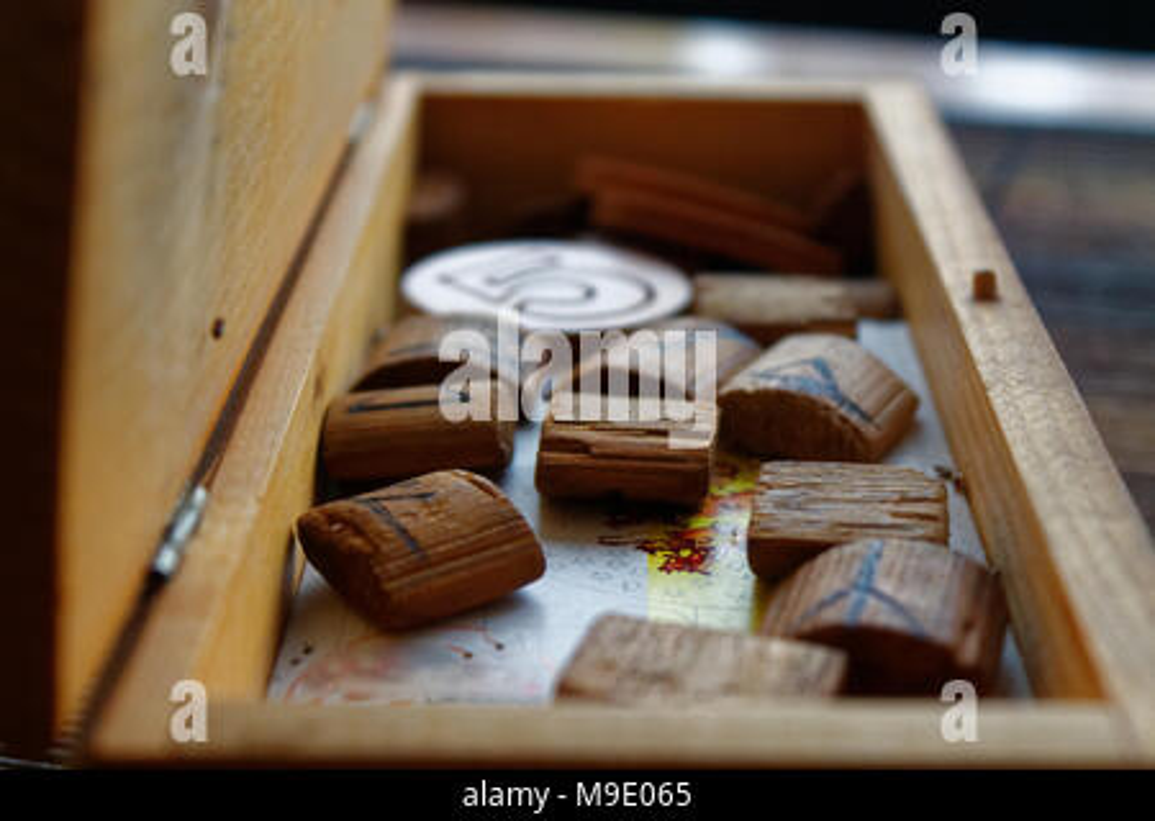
I want to know how far the wooden peg seen at (691,665) is from the camera. Use centimeters.
19.3cm
What is the range offset of the spot at pixel (393,437) behind the spot at pixel (612,673) (centimeters)?
4.9cm
Find the depth of the light wood edge of box seen at (653,740). Use centimeters.
17.3cm
Let me check the distance from the spot at pixel (843,563) to the wooden peg seen at (691,665). Use centimeters.
2.3cm
Depth to the spot at pixel (247,516), please. Use centimeters.
20.4cm
What is the distance between the spot at pixel (393,437) and the light wood edge of box seen at (653,740), measured point to point (centimeters)?
7.7cm
Range to the spot at pixel (843,563) (centimeters)?
20.8cm
